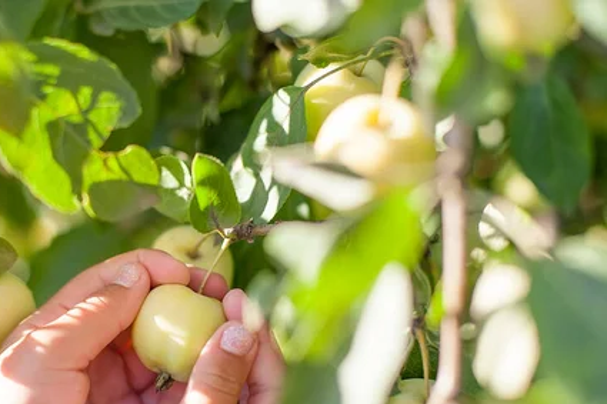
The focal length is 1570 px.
(1) gripper aperture needed for the ripe apple at pixel (379, 140)?
(1) 4.9 cm (2) 3.2 cm
Solution: (1)
(2) From this vantage point, how far off is the ripe apple at pixel (379, 140)?
(1) 65.4 cm (2) 112.5 cm
Solution: (1)
